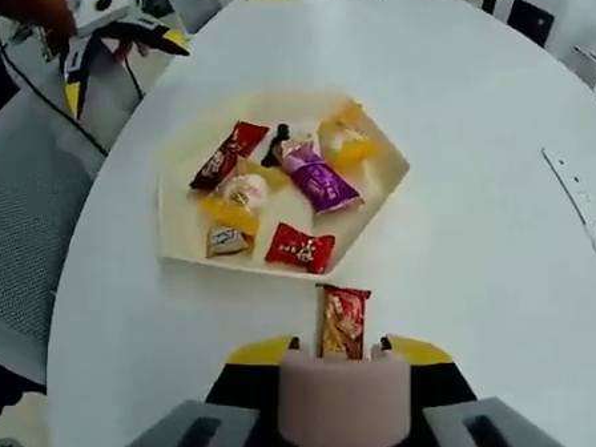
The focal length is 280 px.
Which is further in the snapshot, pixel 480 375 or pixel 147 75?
pixel 147 75

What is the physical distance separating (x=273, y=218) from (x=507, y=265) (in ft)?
0.659

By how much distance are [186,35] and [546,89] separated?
1.447m

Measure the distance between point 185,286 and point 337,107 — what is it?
0.222 meters

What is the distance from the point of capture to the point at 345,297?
7.16 inches

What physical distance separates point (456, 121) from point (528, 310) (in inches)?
9.61

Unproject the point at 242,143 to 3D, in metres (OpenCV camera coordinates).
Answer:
(-0.054, -0.076, 0.258)

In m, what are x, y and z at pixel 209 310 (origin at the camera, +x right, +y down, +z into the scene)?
(-0.065, 0.062, 0.189)

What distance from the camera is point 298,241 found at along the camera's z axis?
19.9 cm

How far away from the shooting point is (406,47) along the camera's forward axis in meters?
0.439

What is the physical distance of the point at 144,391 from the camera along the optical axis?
15.4 centimetres

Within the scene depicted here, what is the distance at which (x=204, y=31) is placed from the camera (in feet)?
1.839

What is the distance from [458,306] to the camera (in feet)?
0.572

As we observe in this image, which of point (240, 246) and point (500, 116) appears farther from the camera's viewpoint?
point (500, 116)

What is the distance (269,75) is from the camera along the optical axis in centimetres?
37.4

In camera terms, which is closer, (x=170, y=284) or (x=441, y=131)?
(x=170, y=284)

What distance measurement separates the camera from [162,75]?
0.422m
